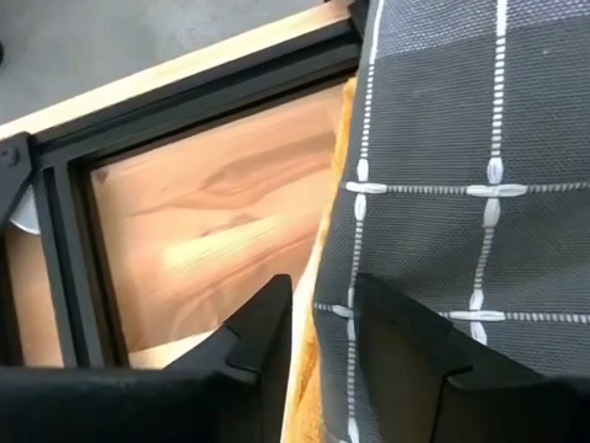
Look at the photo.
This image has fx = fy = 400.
3D distance between the surface at (332,115) and the surface at (567,103):
11 cm
distance to the surface at (181,35) minus distance to the surface at (516,42):
98 cm
the surface at (332,115) distance to camera:
19 cm
3D dist the surface at (55,74) to the surface at (181,35):
39 cm
